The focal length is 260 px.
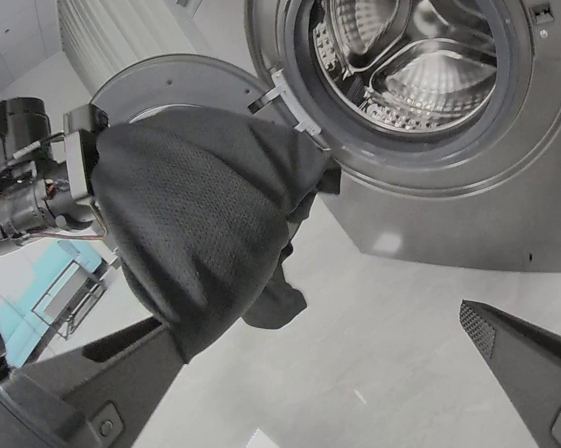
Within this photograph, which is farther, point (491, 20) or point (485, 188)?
point (485, 188)

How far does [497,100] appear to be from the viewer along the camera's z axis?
20.7 centimetres

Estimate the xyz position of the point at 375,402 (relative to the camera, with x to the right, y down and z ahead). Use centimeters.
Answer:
(16.5, 35.7, 44.9)

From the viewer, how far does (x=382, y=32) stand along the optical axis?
461 millimetres

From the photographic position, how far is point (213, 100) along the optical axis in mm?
399

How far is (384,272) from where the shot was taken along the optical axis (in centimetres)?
65.2

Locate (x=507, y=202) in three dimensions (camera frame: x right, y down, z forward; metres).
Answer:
(0.328, -0.018, 0.294)

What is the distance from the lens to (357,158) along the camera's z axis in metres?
0.446

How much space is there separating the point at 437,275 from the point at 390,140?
13.51 inches

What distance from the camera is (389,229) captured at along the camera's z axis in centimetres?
54.0

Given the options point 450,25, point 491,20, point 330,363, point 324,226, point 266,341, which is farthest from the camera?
point 324,226

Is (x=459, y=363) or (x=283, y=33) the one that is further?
(x=459, y=363)

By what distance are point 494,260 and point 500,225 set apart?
113mm

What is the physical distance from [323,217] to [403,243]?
48.0cm

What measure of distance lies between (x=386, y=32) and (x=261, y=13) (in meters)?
0.324

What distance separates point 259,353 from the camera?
29.09 inches

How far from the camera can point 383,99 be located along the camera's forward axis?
0.596 meters

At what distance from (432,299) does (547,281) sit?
24.3cm

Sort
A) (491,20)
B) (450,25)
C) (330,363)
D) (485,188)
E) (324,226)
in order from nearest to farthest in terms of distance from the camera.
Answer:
(491,20) < (485,188) < (450,25) < (330,363) < (324,226)

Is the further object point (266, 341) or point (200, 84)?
point (266, 341)

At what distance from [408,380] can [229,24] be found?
2.367 ft

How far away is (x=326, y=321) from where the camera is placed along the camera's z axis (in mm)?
668

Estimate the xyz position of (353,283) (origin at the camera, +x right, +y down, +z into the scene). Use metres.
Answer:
(0.191, 0.166, 0.696)
